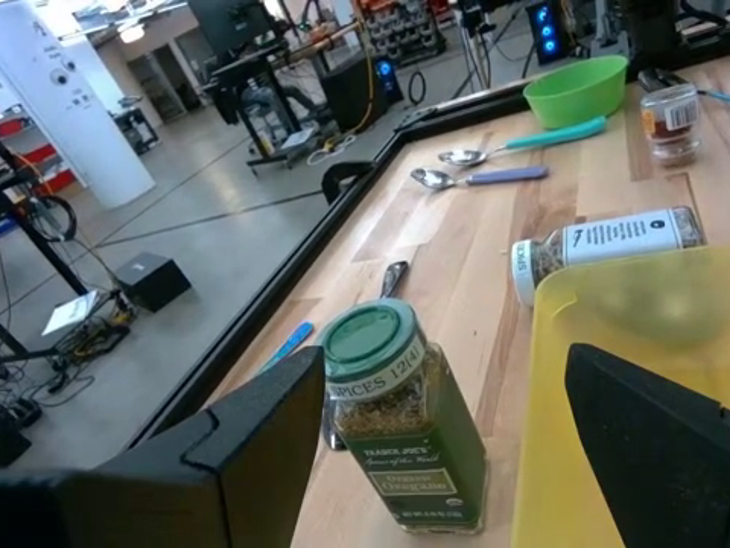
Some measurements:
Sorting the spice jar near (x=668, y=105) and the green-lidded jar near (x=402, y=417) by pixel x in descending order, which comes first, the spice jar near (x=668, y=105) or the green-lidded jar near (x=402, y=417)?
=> The spice jar
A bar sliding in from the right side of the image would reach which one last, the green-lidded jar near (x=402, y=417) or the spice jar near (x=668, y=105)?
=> The green-lidded jar
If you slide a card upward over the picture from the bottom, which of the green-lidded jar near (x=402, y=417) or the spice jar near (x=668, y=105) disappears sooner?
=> The green-lidded jar
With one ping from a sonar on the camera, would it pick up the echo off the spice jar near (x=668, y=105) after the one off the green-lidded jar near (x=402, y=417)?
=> Yes
